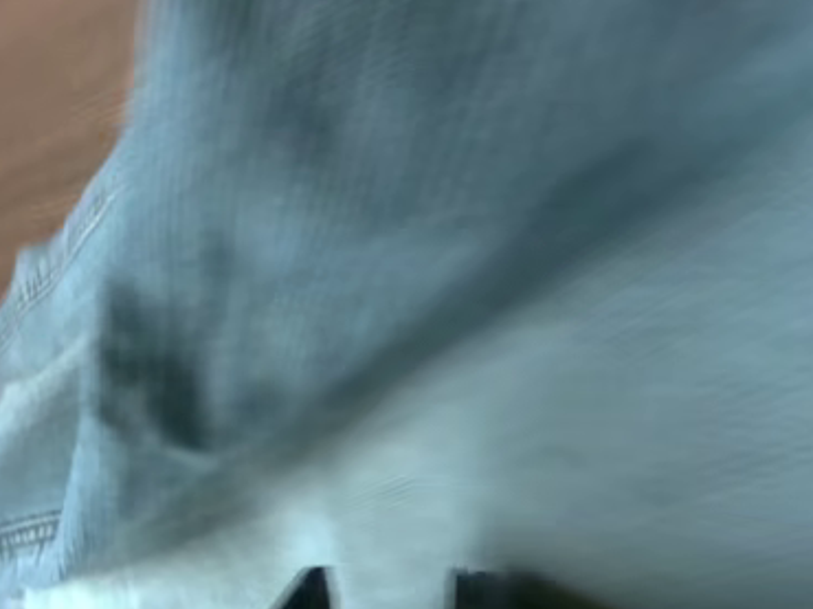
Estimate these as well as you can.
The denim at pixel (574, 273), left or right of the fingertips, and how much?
Right by 0.025 metres

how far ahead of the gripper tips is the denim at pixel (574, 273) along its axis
0.030 metres

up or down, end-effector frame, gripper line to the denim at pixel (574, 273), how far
Up by 0.036 metres

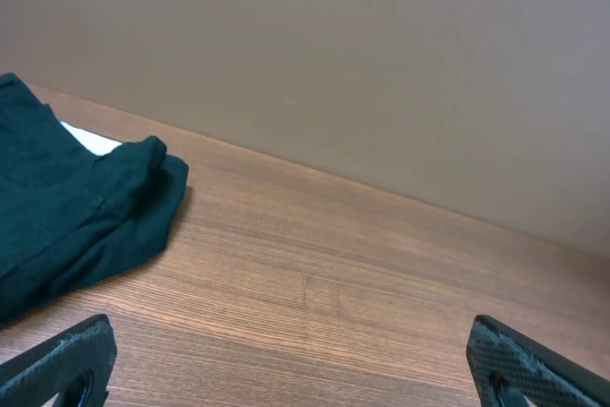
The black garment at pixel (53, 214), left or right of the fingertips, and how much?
Left by 0.192 metres

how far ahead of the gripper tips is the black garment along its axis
0.186 metres

